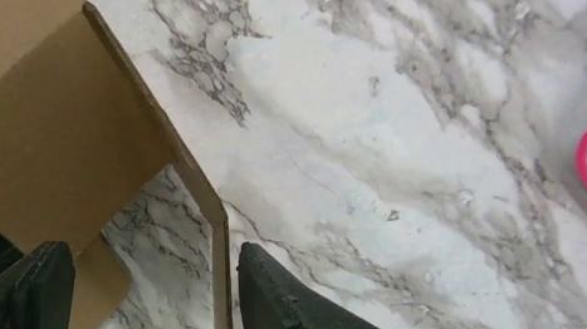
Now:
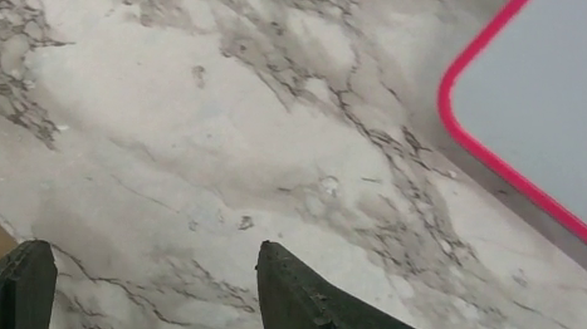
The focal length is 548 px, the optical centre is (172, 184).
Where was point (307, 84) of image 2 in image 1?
[462, 109]
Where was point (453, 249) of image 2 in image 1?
[555, 265]
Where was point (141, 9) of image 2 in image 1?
[332, 17]
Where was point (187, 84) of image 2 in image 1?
[363, 91]
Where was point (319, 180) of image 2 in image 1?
[458, 191]
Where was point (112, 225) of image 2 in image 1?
[284, 199]
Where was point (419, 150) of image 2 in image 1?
[544, 180]
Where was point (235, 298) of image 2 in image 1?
[375, 273]
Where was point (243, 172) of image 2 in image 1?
[397, 174]
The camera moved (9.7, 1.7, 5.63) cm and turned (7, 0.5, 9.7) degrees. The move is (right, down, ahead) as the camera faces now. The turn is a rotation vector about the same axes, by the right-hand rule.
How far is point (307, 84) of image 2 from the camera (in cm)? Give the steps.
In image 1: (462, 109)
Lens distortion: small
Corrected for the turn = (462, 109) rotated by (-7, -0.5, -9.7) degrees = (441, 130)
Shift in x = 441 - 307 = 134 px
Pixels from centre = 441 - 172 = 269 px
Depth = (focal length * move right - pixels from centre * move ahead) / shift = (548 * 9.7 - 269 * 5.63) / 134 = (5315.6 - 1514.47) / 134 = 3801.13 / 134 = 28.4 cm
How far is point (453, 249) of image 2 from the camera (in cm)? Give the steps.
In image 1: (555, 265)
Lens distortion: small
Corrected for the turn = (555, 265) rotated by (-7, -0.5, -9.7) degrees = (569, 267)
Shift in x = 569 - 453 = 116 px
Pixels from centre = 569 - 172 = 397 px
Depth = (focal length * move right - pixels from centre * move ahead) / shift = (548 * 9.7 - 397 * 5.63) / 116 = (5315.6 - 2235.11) / 116 = 3080.49 / 116 = 26.6 cm
